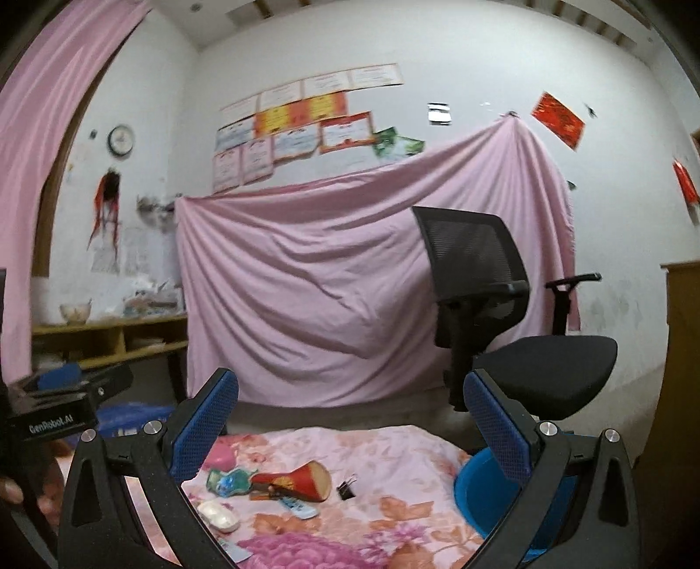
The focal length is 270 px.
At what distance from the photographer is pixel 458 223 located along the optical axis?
0.834 metres

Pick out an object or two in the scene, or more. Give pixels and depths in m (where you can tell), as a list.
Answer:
- red paper cone (295, 479): 0.239 m
- blue basin (470, 495)
- black binder clip (347, 487): 0.260 m
- green wrapper (227, 479): 0.254 m

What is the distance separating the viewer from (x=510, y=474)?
2.41 inches

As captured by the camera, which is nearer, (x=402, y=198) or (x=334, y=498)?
(x=334, y=498)

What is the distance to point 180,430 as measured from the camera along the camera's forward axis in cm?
6.5

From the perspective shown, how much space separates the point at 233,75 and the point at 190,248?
1.345 m

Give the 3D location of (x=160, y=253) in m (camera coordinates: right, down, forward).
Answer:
(-1.155, -0.239, 1.361)

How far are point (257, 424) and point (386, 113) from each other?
5.746ft

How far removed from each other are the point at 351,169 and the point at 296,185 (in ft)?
0.875

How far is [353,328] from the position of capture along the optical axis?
1.090m

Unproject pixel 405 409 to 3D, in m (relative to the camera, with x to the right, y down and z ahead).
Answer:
(0.263, 0.529, 1.120)

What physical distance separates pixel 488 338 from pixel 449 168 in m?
0.747

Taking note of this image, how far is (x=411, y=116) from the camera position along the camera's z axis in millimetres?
1117

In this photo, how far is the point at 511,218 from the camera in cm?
100.3

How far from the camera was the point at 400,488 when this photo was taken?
236mm

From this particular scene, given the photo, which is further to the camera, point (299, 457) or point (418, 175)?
point (418, 175)

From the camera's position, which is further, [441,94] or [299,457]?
[441,94]

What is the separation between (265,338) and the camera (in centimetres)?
114.5
